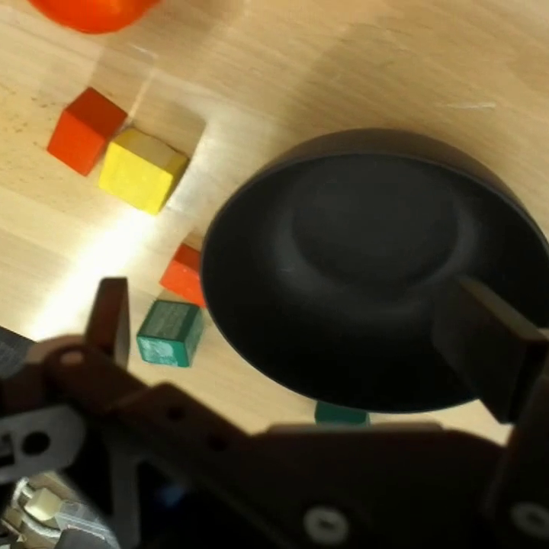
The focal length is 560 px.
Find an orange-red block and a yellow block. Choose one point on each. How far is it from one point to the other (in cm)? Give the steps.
Orange-red block: pixel (90, 120), depth ≈ 30.9 cm
Yellow block: pixel (145, 165), depth ≈ 30.8 cm
Gap in the image plane ≈ 3.9 cm
Depth gap = 30.9 - 30.8 = 0.1 cm
Total distance = √(gap in the image plane² + depth gap²) = √(3.9² + 0.1²) = 3.9 cm
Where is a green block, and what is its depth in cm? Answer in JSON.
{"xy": [168, 336], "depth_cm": 39.2}
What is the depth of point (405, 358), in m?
0.33
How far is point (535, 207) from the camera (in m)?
0.29
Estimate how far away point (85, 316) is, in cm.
46.8
